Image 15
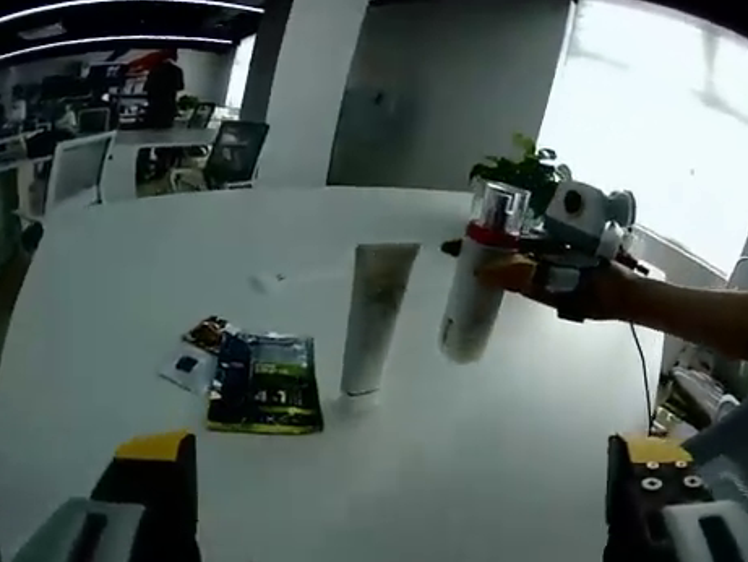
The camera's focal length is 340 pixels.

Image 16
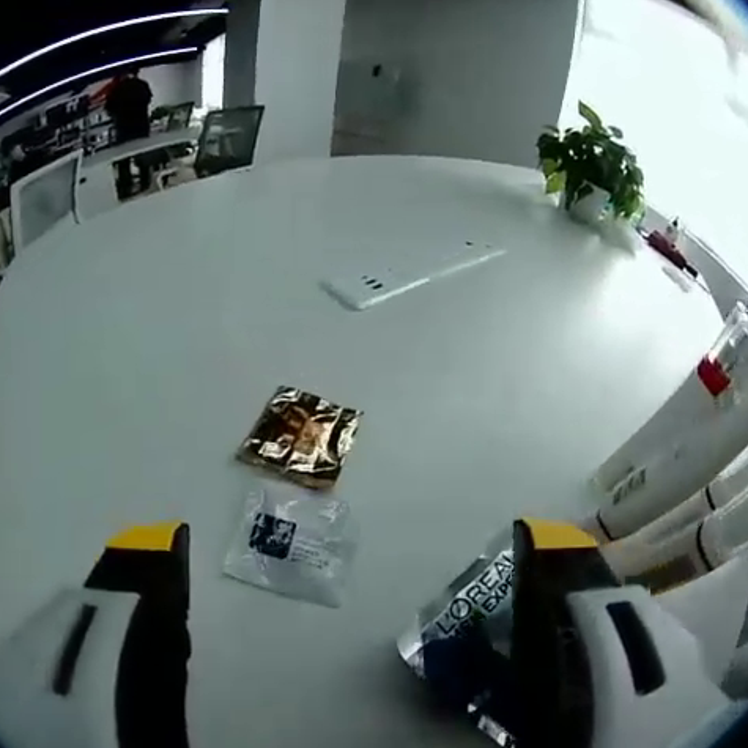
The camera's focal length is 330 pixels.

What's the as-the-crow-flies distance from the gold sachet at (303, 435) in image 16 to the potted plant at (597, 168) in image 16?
94.4 cm.
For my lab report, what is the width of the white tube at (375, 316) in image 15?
4.1 cm.
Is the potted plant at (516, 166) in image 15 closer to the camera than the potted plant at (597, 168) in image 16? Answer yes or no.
No.
